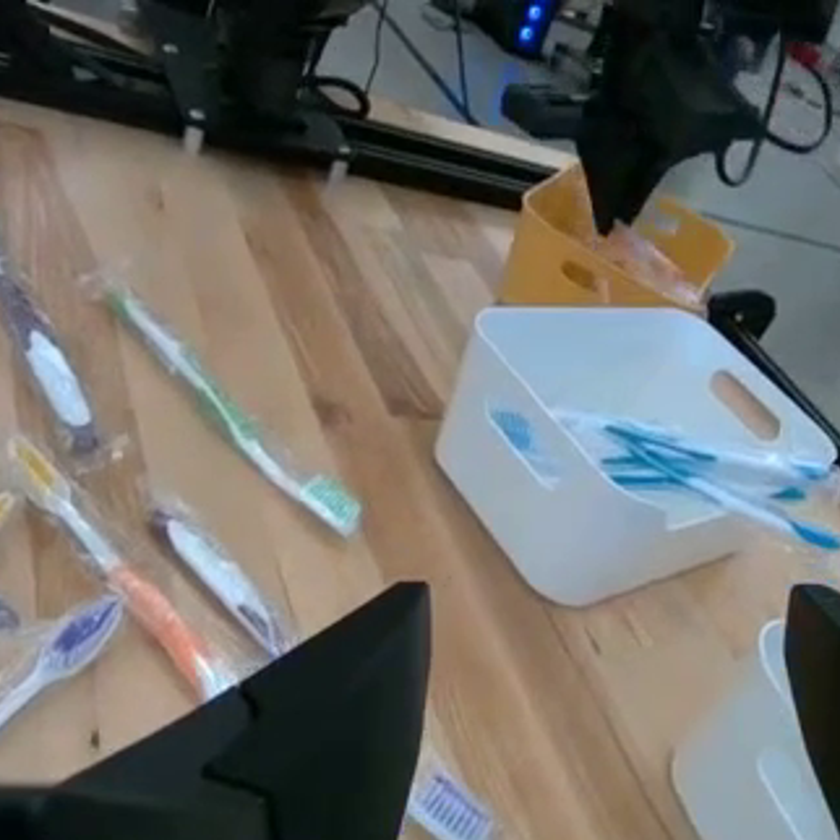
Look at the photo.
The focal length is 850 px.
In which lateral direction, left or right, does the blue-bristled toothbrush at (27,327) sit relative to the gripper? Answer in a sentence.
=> Aligning the TCP with the blue-bristled toothbrush at (27,327) requires a shift to the left.
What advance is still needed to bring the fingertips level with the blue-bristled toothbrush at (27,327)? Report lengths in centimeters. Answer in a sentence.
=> In the gripper's forward direction, the gap from the tips to the blue-bristled toothbrush at (27,327) measures 28.1 centimetres.
